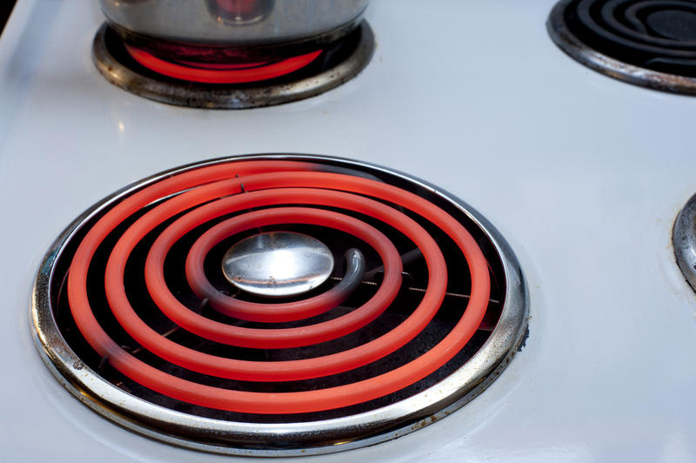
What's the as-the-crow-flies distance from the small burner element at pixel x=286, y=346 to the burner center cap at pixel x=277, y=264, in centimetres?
Taking depth into account, the small burner element at pixel x=286, y=346 and the burner center cap at pixel x=277, y=264 are 4.6 cm apart.

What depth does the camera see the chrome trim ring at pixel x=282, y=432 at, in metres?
The chrome trim ring at pixel x=282, y=432 sits 0.337 m from the camera.

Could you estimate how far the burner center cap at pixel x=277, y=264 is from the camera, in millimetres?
Looking through the camera, the burner center cap at pixel x=277, y=264 is about 398 mm away.

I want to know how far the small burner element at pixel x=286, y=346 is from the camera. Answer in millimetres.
From where the picture was taken, the small burner element at pixel x=286, y=346 is about 363 mm away.

